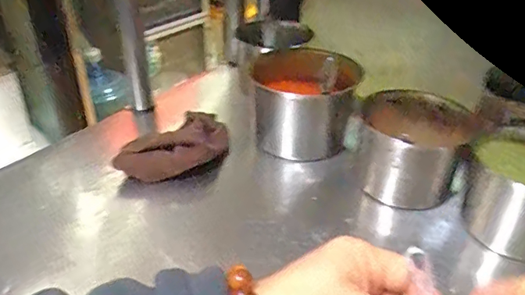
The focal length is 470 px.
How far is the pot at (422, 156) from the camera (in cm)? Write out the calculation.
Edges: (415, 89), (415, 210)
True size ≈ 15.2 cm
Size in pixels = 210 − 89 = 121 px
Depth = focal length × true size ÷ size in pixels = 470 × 15.2 ÷ 121 = 59.0 cm
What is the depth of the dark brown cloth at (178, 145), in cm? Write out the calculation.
Edges: (128, 176), (225, 125)
True size ≈ 15.0 cm
Size in pixels = √((225 − 128)² + (176 − 125)²) = 110 px
Depth = focal length × true size ÷ size in pixels = 470 × 15.0 ÷ 110 = 64.1 cm
